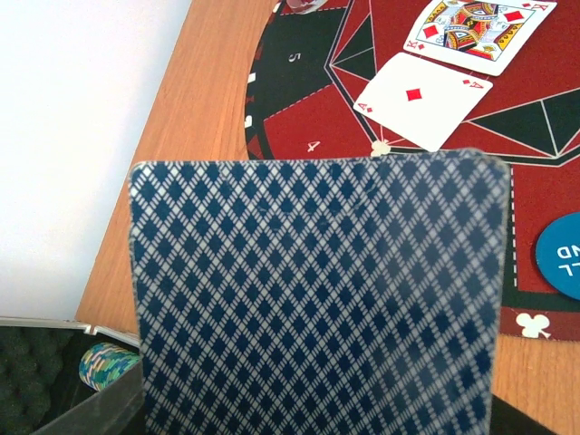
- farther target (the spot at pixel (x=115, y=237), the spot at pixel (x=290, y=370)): spot at pixel (x=115, y=237)
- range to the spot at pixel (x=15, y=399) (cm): 29.9
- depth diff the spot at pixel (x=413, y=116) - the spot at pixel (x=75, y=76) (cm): -15.8
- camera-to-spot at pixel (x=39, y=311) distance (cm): 41.1
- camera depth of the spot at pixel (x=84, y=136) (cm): 43.7
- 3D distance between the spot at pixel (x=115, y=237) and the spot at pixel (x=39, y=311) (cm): 11.8
